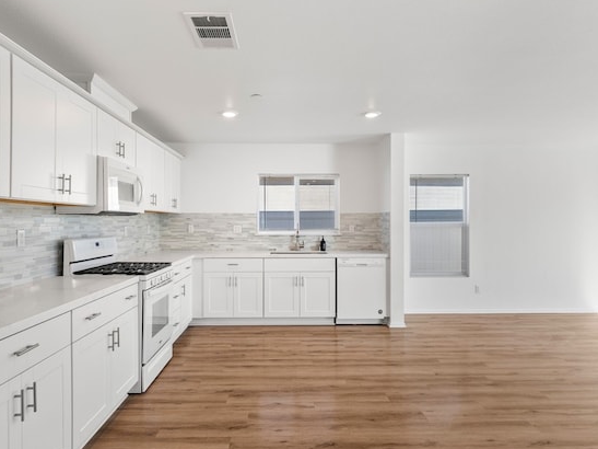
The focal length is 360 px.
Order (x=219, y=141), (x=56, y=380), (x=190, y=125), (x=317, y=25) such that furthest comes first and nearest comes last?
1. (x=219, y=141)
2. (x=190, y=125)
3. (x=317, y=25)
4. (x=56, y=380)

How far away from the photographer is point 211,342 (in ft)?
13.0

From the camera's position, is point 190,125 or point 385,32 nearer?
point 385,32

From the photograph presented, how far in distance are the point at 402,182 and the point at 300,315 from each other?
218cm

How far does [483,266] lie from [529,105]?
2604 millimetres

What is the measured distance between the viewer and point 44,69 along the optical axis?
1.98m

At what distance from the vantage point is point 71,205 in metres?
2.55

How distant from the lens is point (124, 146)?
309cm

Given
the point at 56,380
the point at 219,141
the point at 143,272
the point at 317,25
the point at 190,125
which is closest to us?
the point at 56,380

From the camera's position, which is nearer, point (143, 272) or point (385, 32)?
point (385, 32)

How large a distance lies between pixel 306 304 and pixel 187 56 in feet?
10.6

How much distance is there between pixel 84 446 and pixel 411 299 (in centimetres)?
438

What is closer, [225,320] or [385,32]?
[385,32]

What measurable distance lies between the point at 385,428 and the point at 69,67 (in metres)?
3.28

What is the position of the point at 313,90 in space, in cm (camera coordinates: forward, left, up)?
(300, -12, 113)

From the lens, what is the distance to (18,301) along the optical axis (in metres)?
1.78

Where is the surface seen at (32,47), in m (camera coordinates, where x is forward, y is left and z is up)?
(2.20, 1.70, 1.13)

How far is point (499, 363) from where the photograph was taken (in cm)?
348

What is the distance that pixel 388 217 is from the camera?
473 cm

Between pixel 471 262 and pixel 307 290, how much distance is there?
255 cm

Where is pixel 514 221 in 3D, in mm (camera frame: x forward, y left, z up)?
(5381, -3182, 42)

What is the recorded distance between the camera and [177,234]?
5.04 meters

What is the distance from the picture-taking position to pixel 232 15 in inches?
74.9
